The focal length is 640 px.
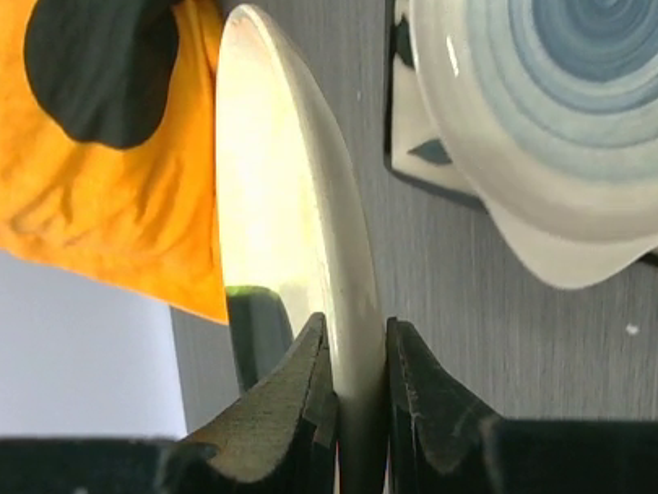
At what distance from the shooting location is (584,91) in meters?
0.24

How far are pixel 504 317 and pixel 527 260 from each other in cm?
7.9

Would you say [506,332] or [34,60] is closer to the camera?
[506,332]

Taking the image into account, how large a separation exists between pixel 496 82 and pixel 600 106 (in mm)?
52

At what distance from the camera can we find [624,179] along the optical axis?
0.755ft

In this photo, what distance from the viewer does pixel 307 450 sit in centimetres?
7.6

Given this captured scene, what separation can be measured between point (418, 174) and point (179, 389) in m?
0.53

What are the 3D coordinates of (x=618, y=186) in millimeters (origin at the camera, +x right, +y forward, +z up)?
(109, 232, 23)

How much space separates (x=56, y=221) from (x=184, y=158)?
0.11 metres

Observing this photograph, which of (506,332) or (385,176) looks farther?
(385,176)

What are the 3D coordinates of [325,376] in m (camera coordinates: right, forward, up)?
(0.000, 0.106, -0.021)

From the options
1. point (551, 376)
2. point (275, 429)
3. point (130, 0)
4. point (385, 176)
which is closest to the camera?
point (275, 429)

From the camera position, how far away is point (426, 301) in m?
0.38

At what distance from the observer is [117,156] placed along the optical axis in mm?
474

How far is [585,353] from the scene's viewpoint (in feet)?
0.96

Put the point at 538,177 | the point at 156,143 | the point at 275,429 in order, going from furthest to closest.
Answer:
the point at 156,143, the point at 538,177, the point at 275,429

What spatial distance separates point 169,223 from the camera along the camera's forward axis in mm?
526

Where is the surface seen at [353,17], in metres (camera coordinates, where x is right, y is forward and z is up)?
(0.015, 0.375, 0.135)

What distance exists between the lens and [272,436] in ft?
0.26

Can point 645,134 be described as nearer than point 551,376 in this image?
Yes

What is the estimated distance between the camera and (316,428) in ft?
0.28

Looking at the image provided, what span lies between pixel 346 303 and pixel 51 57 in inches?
15.25

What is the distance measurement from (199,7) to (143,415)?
1.559 feet
